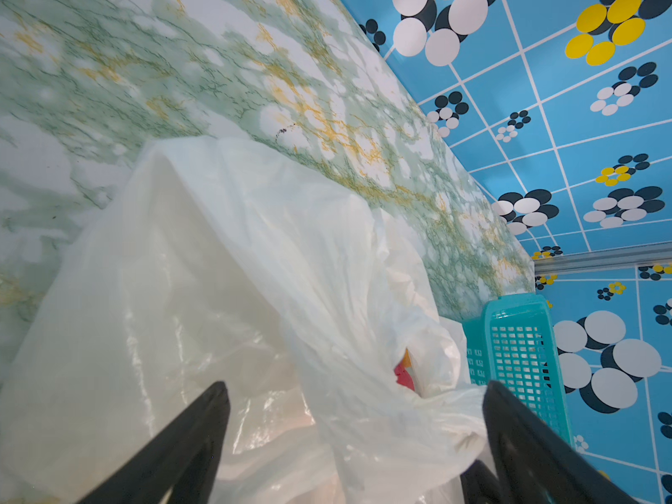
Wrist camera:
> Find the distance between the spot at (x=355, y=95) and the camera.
Somewhere near 38.5 centimeters.
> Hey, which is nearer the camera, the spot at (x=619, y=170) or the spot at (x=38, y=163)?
The spot at (x=38, y=163), it seems.
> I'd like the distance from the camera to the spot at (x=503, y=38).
40.1 centimeters from the camera.
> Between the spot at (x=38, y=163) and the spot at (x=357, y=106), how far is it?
~32.5 centimeters
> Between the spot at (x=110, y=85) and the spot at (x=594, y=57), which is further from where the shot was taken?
The more distant is the spot at (x=594, y=57).
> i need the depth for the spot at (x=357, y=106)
It's about 38.5 centimeters away.
